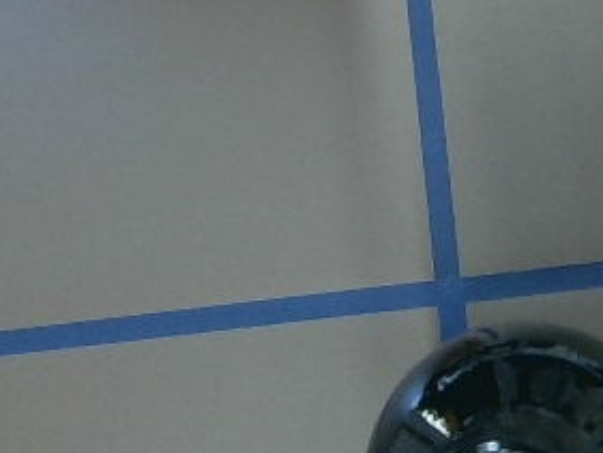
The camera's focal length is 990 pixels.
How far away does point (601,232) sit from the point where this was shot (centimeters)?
Maybe 36.5 centimeters.
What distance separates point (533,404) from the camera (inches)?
7.2 inches from the camera.
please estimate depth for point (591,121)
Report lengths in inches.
Point (591,121) sits about 14.7 inches away.
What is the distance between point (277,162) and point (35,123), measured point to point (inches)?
4.2 inches or so.
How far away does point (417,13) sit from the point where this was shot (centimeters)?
Point (417,13) sits about 40.0 centimeters away.
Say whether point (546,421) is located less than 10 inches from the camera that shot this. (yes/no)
yes
